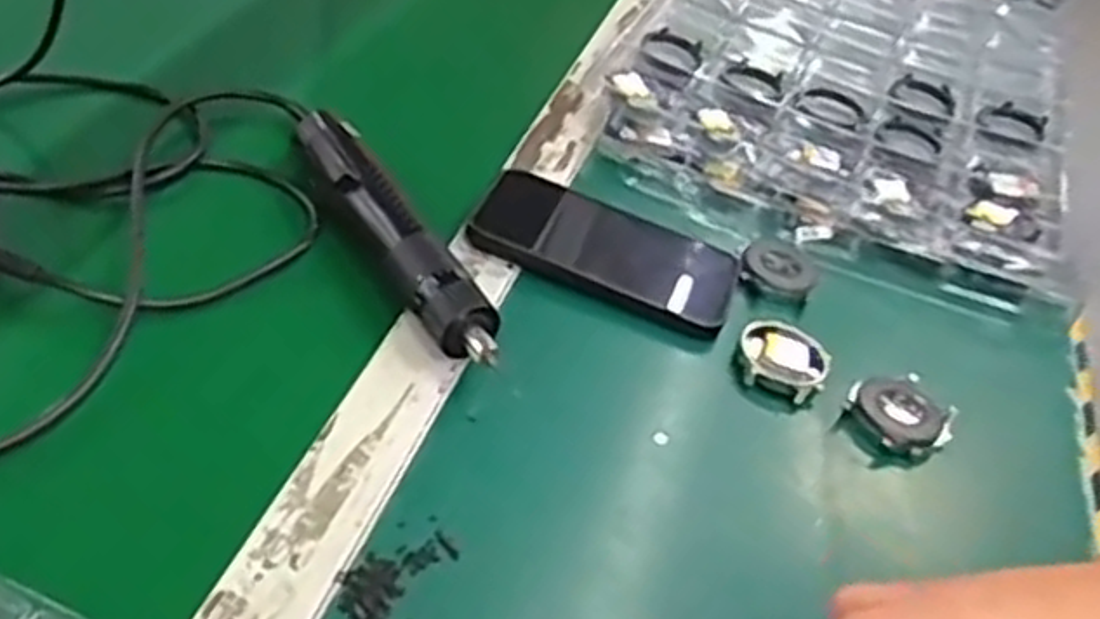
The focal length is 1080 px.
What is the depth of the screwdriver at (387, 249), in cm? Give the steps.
Edge pixels: (299, 117), (492, 360)
Real size across the line of sight ≈ 16.7 cm
Size in pixels = √((492 − 299)² + (360 − 117)²) = 310 px
Depth = focal length × real size ÷ size in pixels = 1080 × 16.7 ÷ 310 = 58.2 cm
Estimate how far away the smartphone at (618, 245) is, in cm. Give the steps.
Edge pixels: (481, 203), (730, 302)
Real size across the line of sight ≈ 15.2 cm
Size in pixels = √((730 − 481)² + (302 − 203)²) = 268 px
Depth = focal length × real size ÷ size in pixels = 1080 × 15.2 ÷ 268 = 61.3 cm
